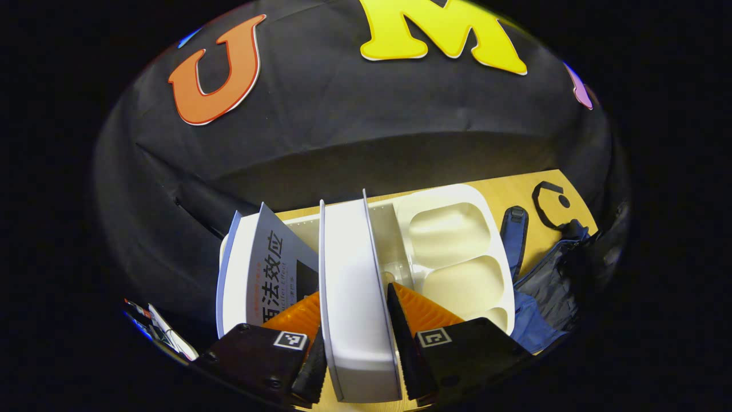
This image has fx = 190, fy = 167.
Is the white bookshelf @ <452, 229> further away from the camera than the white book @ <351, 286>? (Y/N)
Y
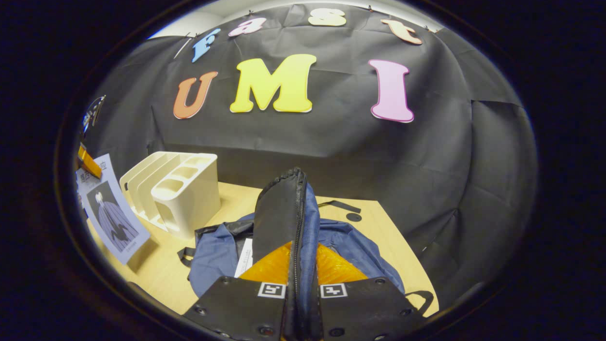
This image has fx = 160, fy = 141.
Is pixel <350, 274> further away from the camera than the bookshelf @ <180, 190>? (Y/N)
N
